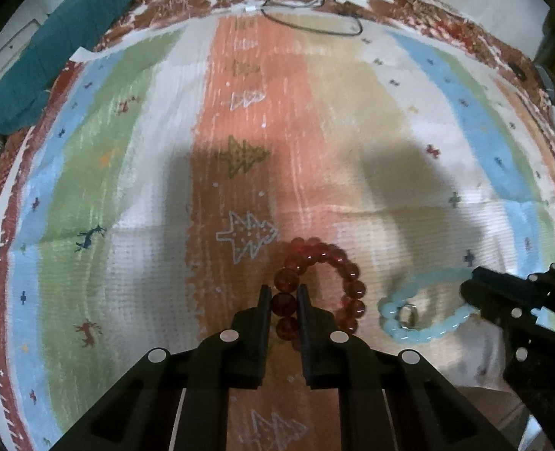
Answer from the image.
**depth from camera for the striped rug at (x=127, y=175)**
From where the picture was taken, the striped rug at (x=127, y=175) is about 17.1 centimetres away.

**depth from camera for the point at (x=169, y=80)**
From where the picture was taken, the point at (x=169, y=80) is about 21.8 centimetres away.

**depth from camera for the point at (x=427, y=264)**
From where the picture was taken, the point at (x=427, y=264) is about 15.5 centimetres away.

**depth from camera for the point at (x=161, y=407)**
From where the picture was taken, the point at (x=161, y=407) is about 4.6 centimetres away.

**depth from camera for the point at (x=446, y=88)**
From where the picture was taken, the point at (x=446, y=88) is about 24.8 centimetres away.

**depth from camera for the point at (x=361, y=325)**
From where the picture was taken, the point at (x=361, y=325) is about 13.9 centimetres away.

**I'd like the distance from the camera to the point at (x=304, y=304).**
The depth of the point at (x=304, y=304) is 9.8 centimetres.

